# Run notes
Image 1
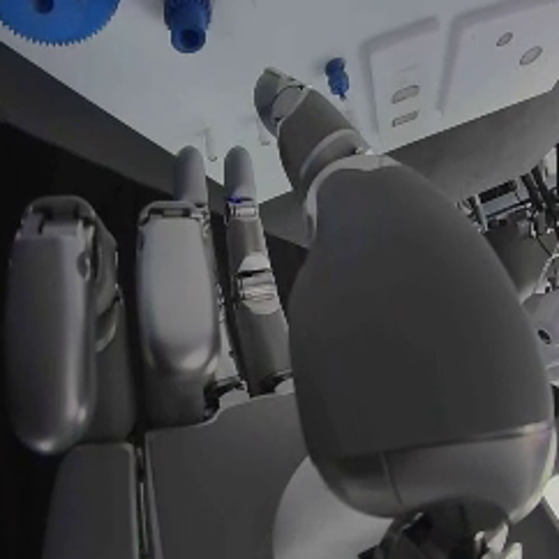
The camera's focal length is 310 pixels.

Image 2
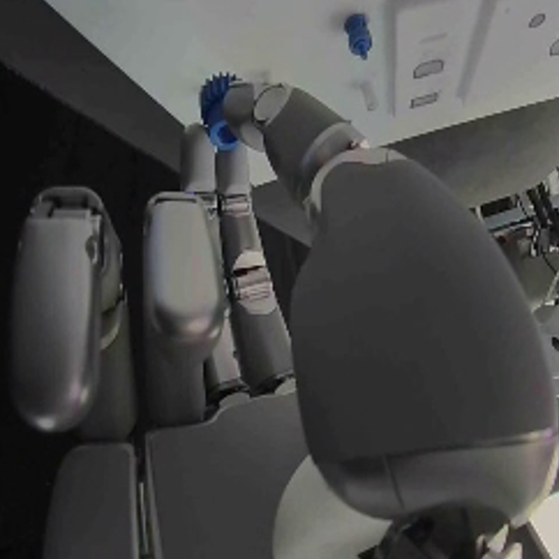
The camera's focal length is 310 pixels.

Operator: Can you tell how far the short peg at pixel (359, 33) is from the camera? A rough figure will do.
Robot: approx. 137mm
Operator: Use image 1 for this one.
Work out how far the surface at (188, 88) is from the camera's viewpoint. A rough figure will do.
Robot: approx. 161mm
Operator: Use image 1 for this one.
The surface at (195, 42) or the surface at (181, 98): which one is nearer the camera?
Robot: the surface at (195, 42)
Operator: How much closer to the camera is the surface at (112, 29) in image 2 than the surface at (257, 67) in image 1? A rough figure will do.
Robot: 37mm
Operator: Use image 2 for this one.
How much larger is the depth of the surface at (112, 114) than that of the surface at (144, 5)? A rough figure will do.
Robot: approx. 69mm
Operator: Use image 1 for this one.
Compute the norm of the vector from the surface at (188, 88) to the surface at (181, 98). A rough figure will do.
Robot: approx. 8mm
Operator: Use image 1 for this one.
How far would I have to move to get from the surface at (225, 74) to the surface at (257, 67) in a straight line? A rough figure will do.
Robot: approx. 19mm
